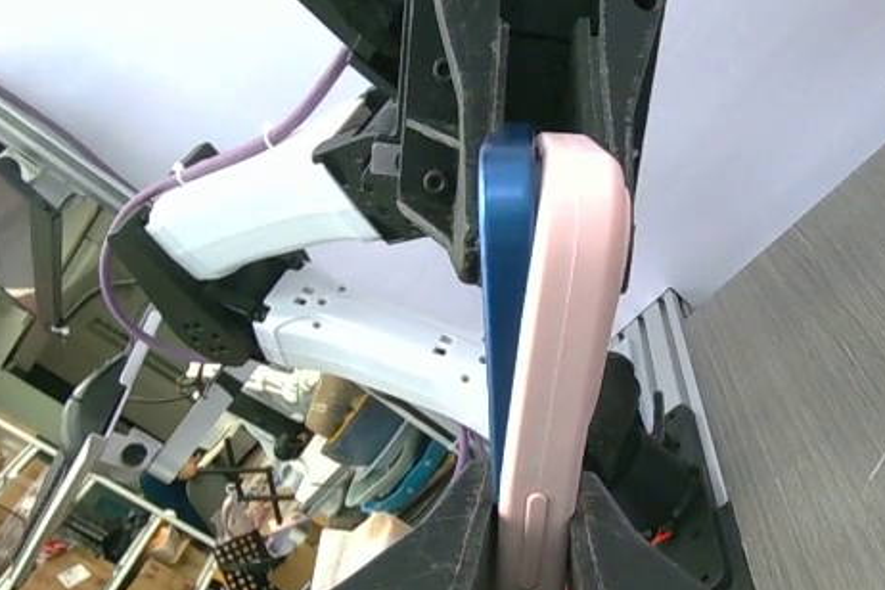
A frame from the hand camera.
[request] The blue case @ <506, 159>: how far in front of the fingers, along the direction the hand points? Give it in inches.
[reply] about 0.4 in
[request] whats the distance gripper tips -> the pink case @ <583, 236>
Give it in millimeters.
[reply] about 64 mm
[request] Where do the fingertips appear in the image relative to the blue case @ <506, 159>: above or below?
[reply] below
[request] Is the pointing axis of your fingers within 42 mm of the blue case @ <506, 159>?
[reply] no
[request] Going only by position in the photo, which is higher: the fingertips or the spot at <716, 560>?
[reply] the fingertips
